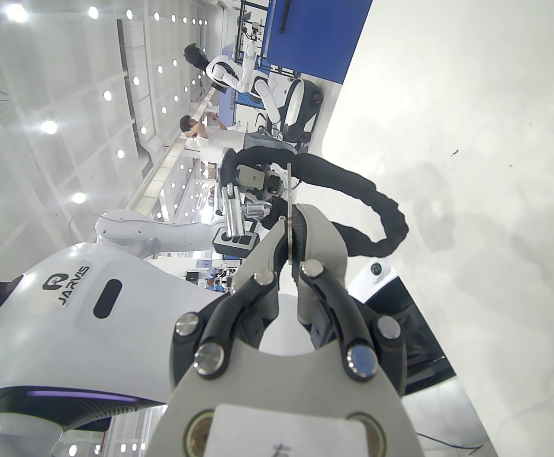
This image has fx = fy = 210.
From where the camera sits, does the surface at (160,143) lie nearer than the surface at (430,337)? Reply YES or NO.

NO

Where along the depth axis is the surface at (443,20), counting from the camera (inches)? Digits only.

12.4

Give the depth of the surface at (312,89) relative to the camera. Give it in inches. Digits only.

81.2

